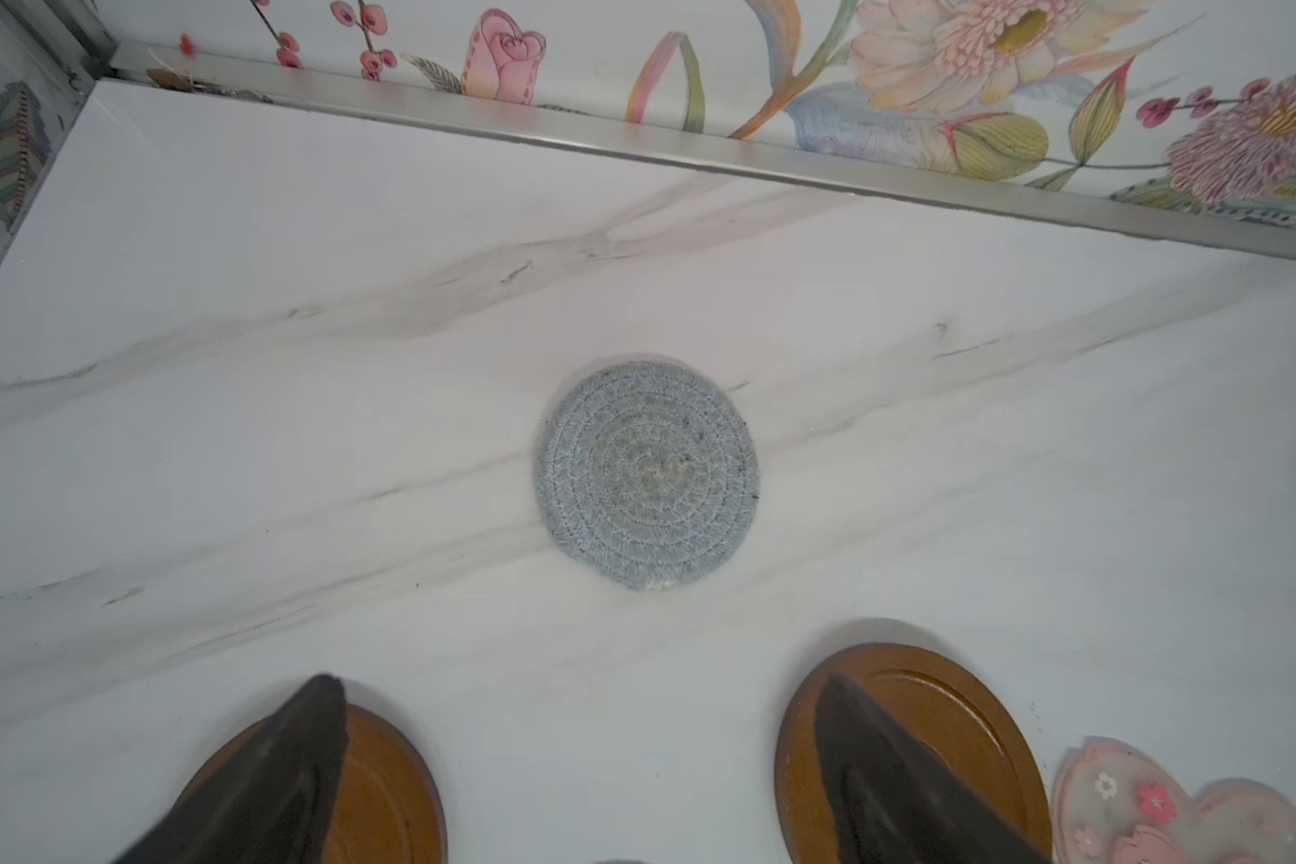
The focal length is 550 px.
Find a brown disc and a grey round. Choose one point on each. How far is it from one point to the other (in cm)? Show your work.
Brown disc: pixel (927, 691), depth ≈ 23.5 cm
Grey round: pixel (645, 467), depth ≈ 27.0 cm
Offset across the image ≈ 14.5 cm
Depth offset = 27.0 − 23.5 = 3.5 cm
Distance = √(offset across the image² + depth offset²) = √(14.5² + 3.5²) = 14.9 cm
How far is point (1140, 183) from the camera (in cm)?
35.5
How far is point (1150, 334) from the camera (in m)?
0.308
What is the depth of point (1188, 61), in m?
0.290
